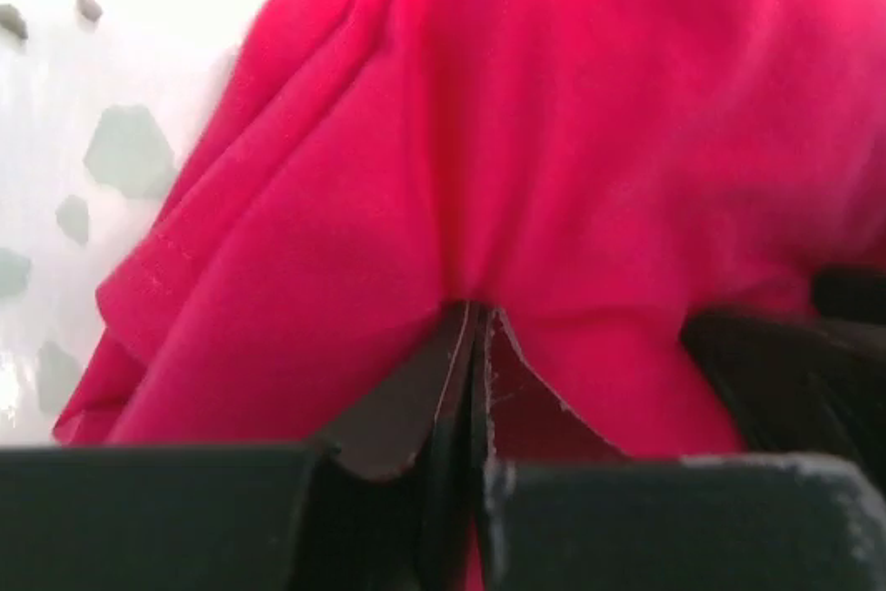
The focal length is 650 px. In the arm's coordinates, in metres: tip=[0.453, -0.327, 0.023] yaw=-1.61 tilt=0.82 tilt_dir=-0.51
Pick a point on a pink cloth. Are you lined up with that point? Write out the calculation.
Pink cloth: at (598, 74)
Going straight down, the gripper lands at: (462, 311)
Gap right in the picture ≈ 0.021 m
Gap up in the picture ≈ 0.055 m
Picture right, in the arm's axes = (cos(yaw), sin(yaw)) = (cos(-1.61), sin(-1.61)) = (-0.039, -0.999)
Picture up, in the arm's axes = (-sin(yaw), cos(yaw)) = (0.999, -0.039)
Move = gap right × picture right + gap up × picture up = 0.021 × (-0.039, -0.999) + 0.055 × (0.999, -0.039) = (0.054, -0.023) m
New position = tip + move = (0.453, -0.327) + (0.054, -0.023) = (0.507, -0.350) m
Distance to move = √(0.054² + (-0.023)²) = 0.059 m
Lined up (within 0.02 m)? 0.059 ≥ 0.02, so no
